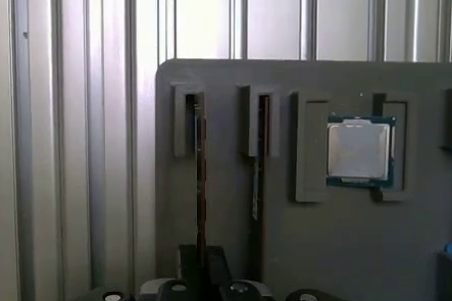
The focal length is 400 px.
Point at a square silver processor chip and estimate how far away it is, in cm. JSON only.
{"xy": [359, 156], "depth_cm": 21.0}
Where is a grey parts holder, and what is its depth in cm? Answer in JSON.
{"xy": [361, 245], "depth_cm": 22.3}
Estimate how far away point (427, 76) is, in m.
0.218
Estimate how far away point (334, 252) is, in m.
0.222
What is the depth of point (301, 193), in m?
0.209
